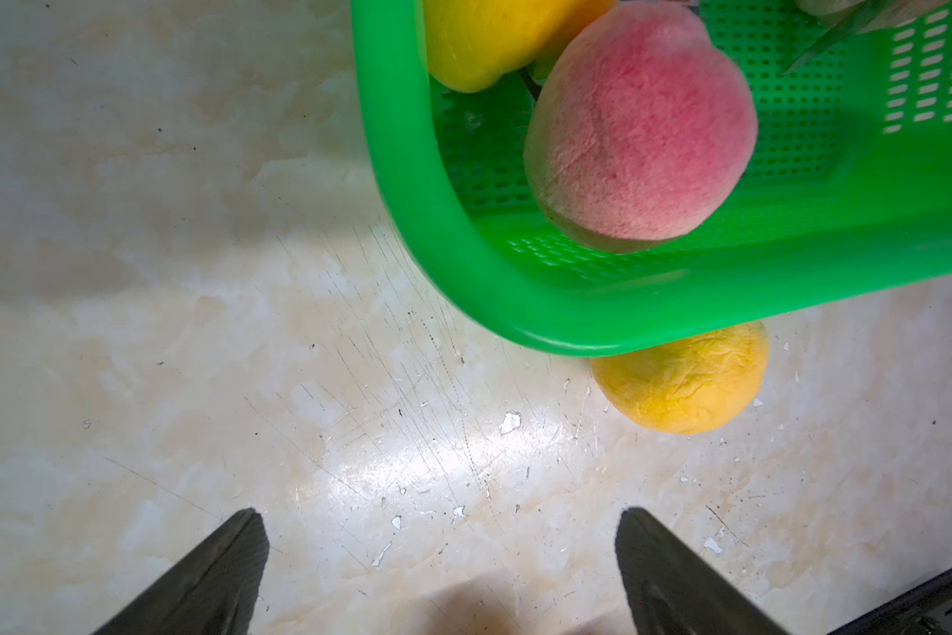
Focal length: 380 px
the green basket at pixel (535, 286) approach depth from the gripper tips:
3 centimeters
the green basket at pixel (535, 286) offset left or right of the jaws:
3 centimeters to the right
vertical error from the gripper axis to the green basket at pixel (535, 286), wrist view:
5 centimeters up
